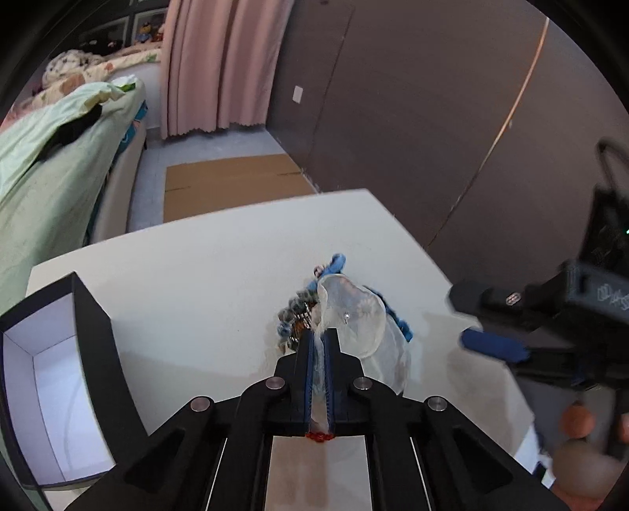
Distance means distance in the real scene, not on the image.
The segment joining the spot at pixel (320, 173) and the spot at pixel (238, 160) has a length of 46 centimetres.
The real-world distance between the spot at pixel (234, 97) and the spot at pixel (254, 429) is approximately 162 centimetres.
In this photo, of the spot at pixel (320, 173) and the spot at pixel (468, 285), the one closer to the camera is the spot at pixel (468, 285).
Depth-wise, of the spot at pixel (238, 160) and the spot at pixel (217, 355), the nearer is the spot at pixel (217, 355).
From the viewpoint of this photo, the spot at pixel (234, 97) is 112 centimetres away.
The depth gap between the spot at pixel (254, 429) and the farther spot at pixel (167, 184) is 85 centimetres.
